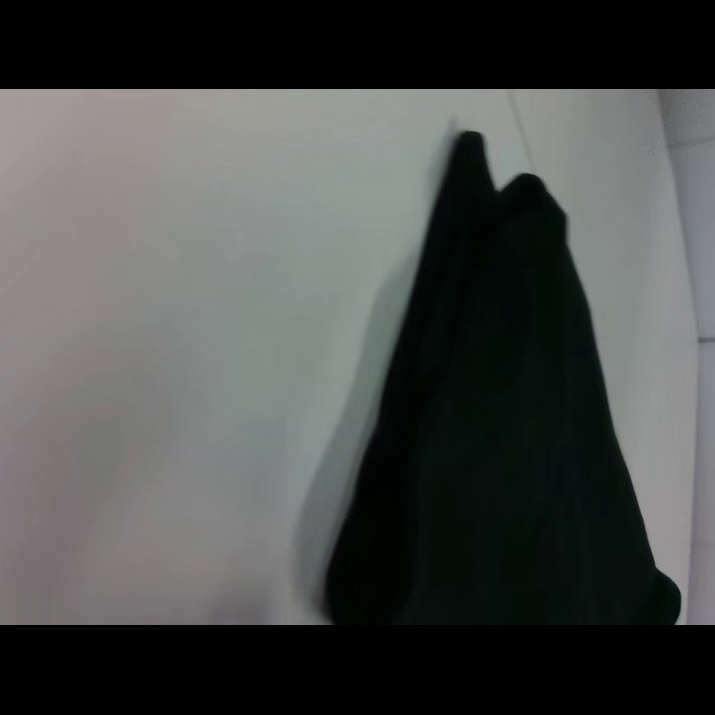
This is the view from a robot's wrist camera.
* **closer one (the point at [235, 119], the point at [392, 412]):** point at [235, 119]
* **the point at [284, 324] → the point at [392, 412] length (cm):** 7
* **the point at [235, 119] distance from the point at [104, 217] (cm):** 5
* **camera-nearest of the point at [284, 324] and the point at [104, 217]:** point at [104, 217]
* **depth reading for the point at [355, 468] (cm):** 23
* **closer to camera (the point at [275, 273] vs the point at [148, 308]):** point at [148, 308]
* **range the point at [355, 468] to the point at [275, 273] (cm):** 7
